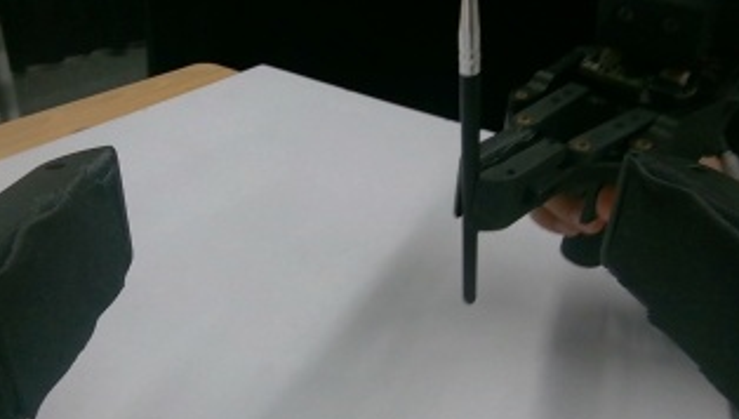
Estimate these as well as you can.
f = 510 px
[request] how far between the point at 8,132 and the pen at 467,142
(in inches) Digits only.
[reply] 18.3
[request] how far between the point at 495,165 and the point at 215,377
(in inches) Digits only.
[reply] 6.7
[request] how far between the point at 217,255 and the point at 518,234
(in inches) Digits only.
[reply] 8.9
